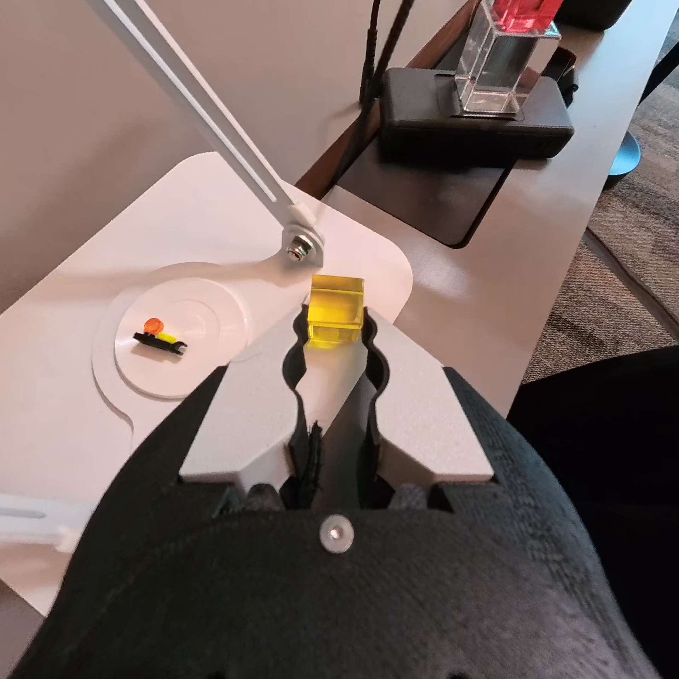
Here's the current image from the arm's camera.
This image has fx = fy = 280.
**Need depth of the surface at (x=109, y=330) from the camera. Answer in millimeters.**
It's 142mm away.

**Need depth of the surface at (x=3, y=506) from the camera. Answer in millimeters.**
It's 84mm away.

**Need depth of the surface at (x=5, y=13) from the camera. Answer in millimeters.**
It's 220mm away.

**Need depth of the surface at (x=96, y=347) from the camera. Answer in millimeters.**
It's 139mm away.

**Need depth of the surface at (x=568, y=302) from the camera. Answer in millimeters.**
It's 999mm away.

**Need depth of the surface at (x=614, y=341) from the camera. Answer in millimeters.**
It's 962mm away.

